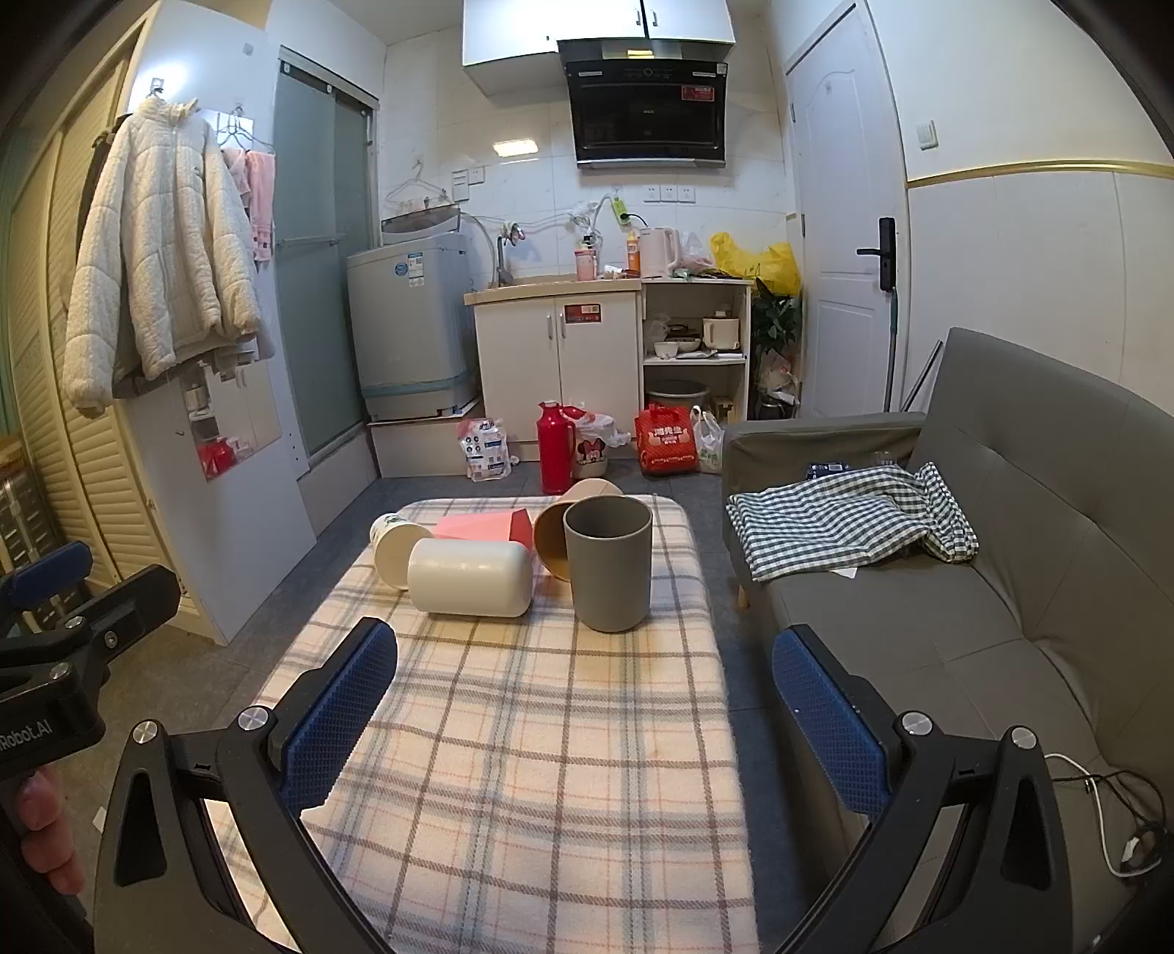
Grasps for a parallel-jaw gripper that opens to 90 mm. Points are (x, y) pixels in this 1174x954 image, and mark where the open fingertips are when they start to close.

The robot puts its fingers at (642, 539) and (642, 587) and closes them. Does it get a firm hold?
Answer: Yes

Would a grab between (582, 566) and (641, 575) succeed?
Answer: No

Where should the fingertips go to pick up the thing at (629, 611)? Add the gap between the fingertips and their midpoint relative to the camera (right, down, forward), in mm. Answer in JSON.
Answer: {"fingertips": [[554, 564], [664, 561]], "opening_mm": 86, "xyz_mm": [17, 56, 352]}

